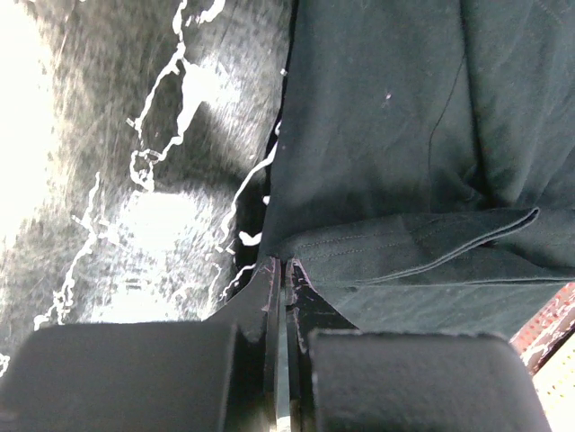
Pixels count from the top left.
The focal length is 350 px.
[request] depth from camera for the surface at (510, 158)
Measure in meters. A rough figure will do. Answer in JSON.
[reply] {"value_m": 0.22}
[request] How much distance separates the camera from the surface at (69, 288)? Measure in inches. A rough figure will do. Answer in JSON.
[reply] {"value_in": 6}
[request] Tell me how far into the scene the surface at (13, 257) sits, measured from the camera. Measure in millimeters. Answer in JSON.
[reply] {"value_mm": 144}
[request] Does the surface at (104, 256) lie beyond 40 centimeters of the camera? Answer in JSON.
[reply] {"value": false}
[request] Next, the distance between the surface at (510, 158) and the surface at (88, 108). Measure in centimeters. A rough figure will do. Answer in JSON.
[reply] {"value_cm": 23}
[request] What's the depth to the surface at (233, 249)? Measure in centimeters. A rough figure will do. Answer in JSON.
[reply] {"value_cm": 18}
